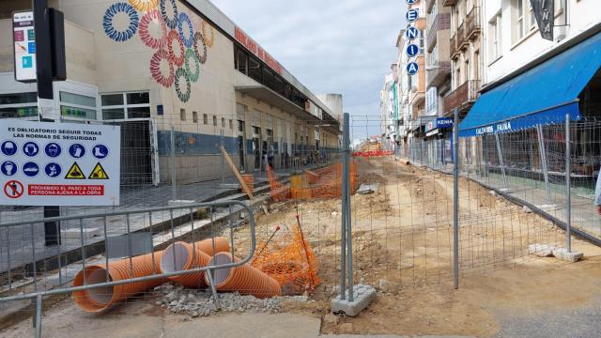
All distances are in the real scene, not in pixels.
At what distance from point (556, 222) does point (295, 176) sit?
803cm

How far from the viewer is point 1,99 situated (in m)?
14.6

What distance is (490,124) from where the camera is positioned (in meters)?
14.7

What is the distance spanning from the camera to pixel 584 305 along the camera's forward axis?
4.70 meters

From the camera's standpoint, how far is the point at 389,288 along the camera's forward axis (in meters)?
5.53

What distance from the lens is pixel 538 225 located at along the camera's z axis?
9.52 meters

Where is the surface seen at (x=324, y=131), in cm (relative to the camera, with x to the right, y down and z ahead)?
(145, -225, 2725)

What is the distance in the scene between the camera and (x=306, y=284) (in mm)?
5988

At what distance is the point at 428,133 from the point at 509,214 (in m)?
28.7

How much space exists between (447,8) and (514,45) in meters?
16.0

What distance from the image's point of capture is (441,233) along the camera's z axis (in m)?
9.41

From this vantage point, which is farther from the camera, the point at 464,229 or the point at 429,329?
the point at 464,229

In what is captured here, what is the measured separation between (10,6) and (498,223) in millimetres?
16994

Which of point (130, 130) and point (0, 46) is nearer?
point (130, 130)

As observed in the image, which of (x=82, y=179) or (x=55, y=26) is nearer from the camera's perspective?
(x=82, y=179)

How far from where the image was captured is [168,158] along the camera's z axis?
11547mm

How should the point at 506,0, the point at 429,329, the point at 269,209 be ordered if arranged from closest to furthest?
the point at 429,329
the point at 269,209
the point at 506,0

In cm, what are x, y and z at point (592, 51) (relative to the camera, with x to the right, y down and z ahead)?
(721, -291, 1109)

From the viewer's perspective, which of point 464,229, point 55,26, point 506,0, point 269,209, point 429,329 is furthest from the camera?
point 506,0

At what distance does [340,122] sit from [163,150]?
23.7 feet

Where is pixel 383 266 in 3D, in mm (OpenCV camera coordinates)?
(1293, 1512, 6980)

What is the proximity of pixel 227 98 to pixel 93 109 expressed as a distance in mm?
8393

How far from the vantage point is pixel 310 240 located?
9.32 m
